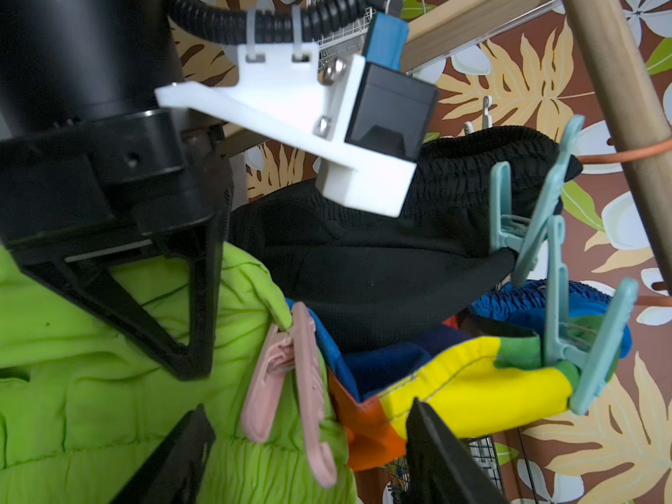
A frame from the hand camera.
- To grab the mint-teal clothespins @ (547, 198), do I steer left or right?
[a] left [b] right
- b
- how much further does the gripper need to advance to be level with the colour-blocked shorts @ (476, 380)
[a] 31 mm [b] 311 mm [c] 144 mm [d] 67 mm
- a
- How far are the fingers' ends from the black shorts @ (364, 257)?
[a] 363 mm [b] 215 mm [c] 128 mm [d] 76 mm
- c
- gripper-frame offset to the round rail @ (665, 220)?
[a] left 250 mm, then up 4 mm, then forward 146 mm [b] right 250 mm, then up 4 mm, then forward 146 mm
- b
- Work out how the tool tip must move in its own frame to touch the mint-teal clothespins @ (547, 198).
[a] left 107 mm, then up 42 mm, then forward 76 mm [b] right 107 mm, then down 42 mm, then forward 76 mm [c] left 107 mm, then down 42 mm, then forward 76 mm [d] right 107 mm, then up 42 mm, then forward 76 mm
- d
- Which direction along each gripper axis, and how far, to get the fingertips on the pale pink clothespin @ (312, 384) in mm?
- left 1 mm, then up 3 mm, then forward 12 mm
